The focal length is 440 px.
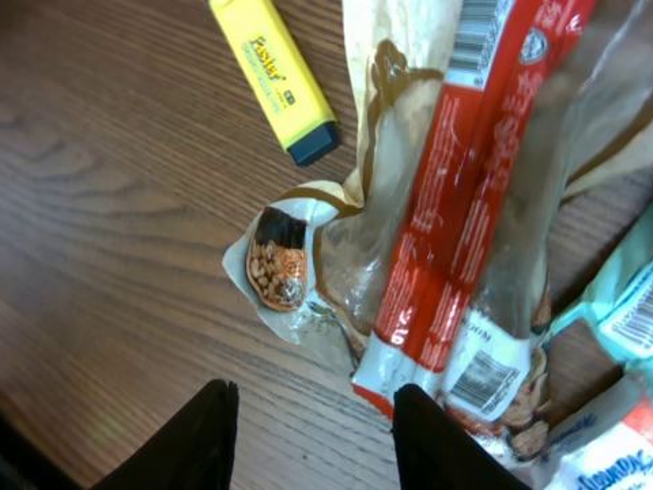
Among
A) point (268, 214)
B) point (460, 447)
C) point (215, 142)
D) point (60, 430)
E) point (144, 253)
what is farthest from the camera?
point (60, 430)

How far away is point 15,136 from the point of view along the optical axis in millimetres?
264

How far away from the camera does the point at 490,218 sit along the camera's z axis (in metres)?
0.12

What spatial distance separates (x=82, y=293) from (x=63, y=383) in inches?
2.56

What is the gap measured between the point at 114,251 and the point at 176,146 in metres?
0.07

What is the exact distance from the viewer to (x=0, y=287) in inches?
11.33

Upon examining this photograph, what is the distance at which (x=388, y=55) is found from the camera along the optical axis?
149mm

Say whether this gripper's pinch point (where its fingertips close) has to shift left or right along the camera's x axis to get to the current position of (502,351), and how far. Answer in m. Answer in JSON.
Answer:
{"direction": "right", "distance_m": 0.059}

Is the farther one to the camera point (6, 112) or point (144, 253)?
point (6, 112)

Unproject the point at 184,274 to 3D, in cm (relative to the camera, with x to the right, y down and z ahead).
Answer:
(-7.4, 1.5, 22.9)

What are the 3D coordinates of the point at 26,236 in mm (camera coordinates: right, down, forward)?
(-188, -6, 272)

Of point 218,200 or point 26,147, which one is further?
point 26,147

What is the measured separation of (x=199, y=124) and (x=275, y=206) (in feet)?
0.25

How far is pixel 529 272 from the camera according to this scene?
0.452 ft

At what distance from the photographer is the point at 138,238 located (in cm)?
23.8

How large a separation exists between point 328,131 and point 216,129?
6.3 centimetres

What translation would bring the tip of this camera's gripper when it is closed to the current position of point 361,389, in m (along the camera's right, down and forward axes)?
(0.015, 0.019, 0.069)

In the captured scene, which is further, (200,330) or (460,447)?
(200,330)

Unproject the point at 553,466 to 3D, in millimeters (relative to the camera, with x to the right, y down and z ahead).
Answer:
(78, 76, 152)

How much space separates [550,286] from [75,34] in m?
0.27

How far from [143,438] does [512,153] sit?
24.9 cm

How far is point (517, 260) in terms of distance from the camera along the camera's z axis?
0.451 feet

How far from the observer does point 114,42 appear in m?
0.23

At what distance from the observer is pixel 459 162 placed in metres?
0.13

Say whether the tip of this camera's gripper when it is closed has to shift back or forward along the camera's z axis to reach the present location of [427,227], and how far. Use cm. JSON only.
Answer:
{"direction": "forward", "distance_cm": 4.0}

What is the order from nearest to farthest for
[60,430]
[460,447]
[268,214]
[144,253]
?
[460,447] < [268,214] < [144,253] < [60,430]

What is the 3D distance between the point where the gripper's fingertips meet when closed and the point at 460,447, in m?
0.04
